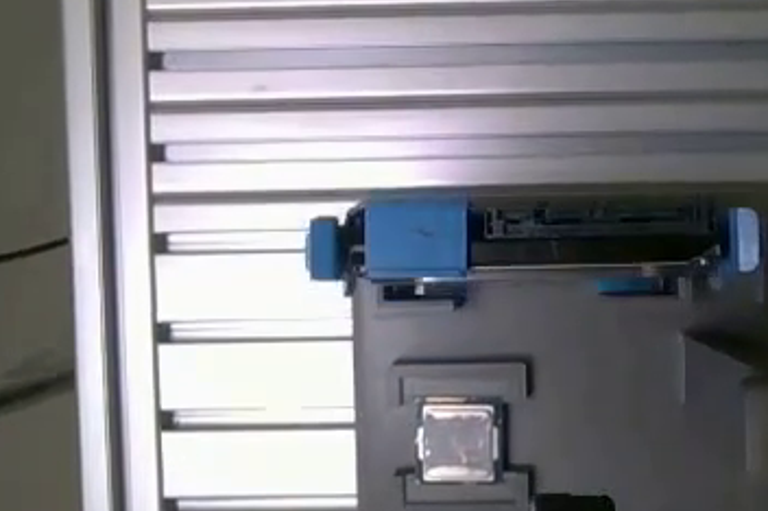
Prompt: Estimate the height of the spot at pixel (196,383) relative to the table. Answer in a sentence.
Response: Its height is 0.0 centimeters.

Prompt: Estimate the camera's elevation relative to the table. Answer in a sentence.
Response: It's 37.9 centimeters up.

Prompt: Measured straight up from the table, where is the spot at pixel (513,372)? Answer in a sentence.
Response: It's 1.7 centimeters up.

